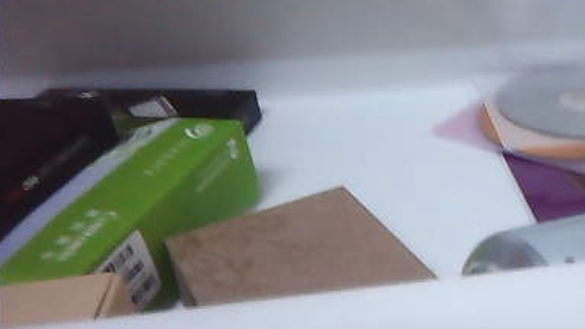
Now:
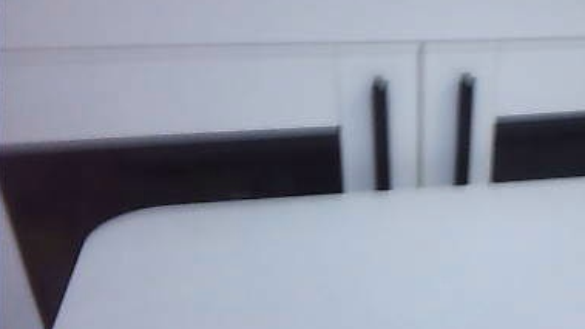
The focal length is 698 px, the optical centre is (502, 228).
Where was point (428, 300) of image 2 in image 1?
out of view
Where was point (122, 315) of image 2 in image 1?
out of view
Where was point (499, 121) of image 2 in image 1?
out of view
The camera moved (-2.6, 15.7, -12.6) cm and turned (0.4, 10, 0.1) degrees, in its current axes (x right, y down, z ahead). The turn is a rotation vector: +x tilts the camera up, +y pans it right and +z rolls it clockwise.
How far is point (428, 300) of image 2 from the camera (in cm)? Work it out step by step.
In image 1: out of view, so can't triangulate
Depth by eye: about 47.4 cm
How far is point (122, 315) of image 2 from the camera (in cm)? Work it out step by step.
In image 1: out of view, so can't triangulate
Depth by eye: about 43.6 cm
